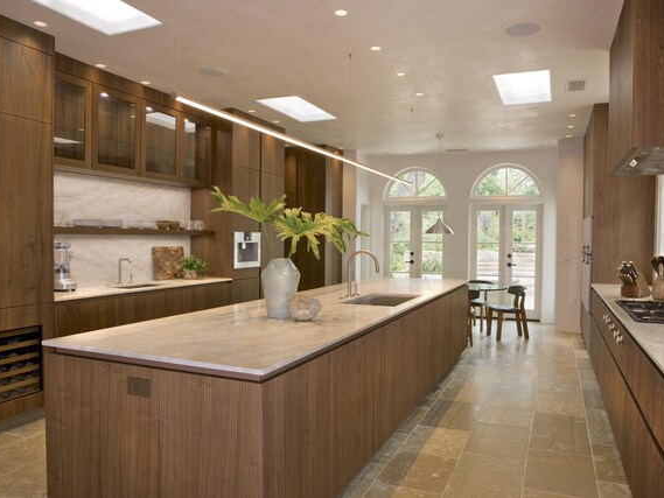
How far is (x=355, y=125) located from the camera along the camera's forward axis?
7.28m

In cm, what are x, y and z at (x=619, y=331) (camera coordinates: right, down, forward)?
(170, 49, 311)

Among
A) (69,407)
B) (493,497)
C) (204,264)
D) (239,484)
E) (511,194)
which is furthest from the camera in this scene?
(511,194)

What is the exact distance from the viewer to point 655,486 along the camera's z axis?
1.99m

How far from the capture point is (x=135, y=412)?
7.01 feet

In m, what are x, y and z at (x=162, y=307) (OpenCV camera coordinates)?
(-1.61, 0.56, 5.11)

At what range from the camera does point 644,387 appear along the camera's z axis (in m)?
2.29

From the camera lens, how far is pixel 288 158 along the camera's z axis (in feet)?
30.7

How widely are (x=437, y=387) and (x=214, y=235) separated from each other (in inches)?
125

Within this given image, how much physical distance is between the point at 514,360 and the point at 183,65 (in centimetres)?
461

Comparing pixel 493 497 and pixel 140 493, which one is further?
pixel 493 497

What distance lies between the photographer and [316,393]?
2.29 m

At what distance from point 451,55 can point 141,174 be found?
3141 millimetres

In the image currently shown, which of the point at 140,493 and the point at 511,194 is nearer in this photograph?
the point at 140,493

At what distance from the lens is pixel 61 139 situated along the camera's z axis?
4461mm

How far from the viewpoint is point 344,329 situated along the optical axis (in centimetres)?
273

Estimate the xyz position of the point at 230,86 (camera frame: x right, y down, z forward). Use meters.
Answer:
(-1.04, -1.67, 5.49)

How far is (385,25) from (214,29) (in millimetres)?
1280

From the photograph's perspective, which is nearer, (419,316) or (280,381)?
(280,381)

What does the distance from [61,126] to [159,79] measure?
1.16 m

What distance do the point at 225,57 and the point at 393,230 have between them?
6.10 meters

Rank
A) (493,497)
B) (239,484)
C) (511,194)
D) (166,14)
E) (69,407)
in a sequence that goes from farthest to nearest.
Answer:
(511,194) → (166,14) → (493,497) → (69,407) → (239,484)

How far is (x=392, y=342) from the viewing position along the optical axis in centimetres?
330
